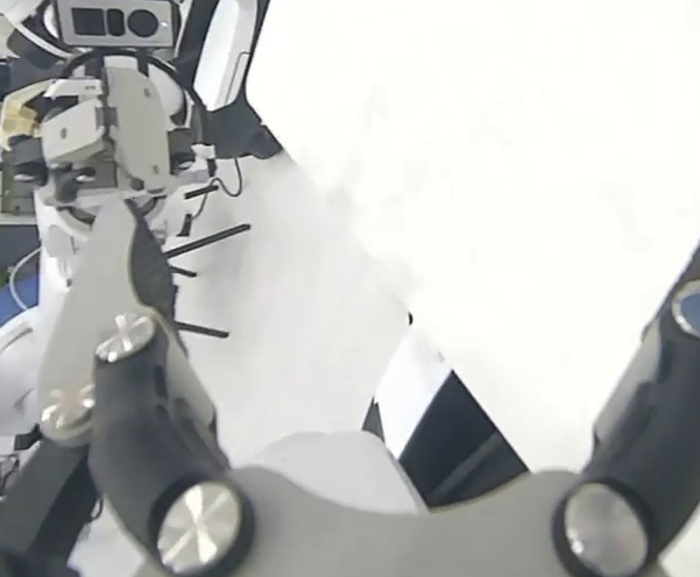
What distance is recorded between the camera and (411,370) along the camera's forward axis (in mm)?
1006

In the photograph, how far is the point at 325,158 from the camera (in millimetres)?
519

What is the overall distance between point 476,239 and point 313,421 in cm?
175.1

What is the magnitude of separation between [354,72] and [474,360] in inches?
11.14

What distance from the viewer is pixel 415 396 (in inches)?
38.49

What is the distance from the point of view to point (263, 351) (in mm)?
2329

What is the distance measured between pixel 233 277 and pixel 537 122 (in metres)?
2.288

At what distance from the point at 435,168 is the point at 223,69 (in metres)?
1.448

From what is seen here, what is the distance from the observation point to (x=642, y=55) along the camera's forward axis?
24.7cm

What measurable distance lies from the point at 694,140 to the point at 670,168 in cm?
1.8

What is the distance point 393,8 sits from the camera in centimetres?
41.7

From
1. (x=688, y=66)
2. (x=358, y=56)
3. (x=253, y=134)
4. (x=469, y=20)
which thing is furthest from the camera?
(x=253, y=134)

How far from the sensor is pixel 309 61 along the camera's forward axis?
1.777 ft

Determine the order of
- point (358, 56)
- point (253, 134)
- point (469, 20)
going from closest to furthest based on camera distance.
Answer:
point (469, 20)
point (358, 56)
point (253, 134)

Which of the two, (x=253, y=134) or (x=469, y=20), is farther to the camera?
(x=253, y=134)

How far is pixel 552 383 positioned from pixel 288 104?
1.375ft

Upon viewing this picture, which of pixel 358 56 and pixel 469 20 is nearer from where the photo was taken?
pixel 469 20

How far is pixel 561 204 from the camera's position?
302 mm

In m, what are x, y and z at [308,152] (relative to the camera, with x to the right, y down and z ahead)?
(-0.039, -0.147, 0.547)

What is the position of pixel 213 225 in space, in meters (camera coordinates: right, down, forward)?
(-0.634, -0.341, 2.656)

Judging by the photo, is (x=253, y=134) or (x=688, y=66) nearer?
(x=688, y=66)

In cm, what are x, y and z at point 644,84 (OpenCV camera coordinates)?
(16.1, -11.0, 24.9)

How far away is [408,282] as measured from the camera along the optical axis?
0.425 metres
